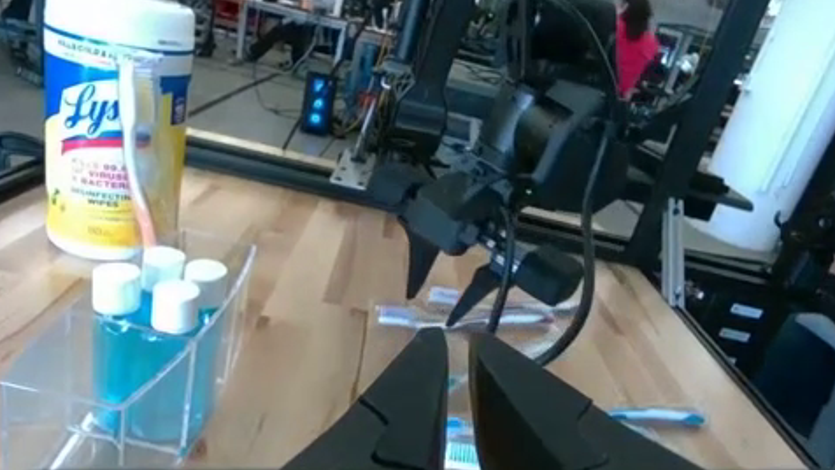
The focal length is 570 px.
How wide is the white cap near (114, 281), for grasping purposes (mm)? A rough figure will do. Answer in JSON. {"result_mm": 23}
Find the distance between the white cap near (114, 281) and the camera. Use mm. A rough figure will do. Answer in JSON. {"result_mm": 296}
